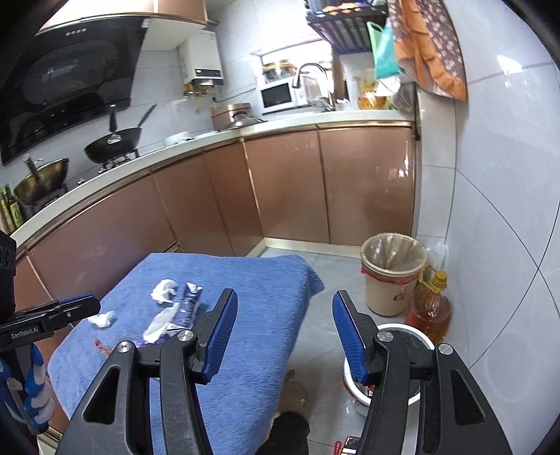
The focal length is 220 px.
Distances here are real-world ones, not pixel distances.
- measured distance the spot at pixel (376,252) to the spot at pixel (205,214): 30.8 inches
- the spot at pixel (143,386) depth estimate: 2.2 inches
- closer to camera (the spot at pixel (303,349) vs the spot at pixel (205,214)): The spot at pixel (303,349)
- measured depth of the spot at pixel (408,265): 30.4 inches
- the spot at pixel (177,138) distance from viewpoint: 44.6 inches
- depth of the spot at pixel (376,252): 33.1 inches
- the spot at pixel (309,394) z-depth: 23.6 inches
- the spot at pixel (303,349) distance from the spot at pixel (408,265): 21.3 inches
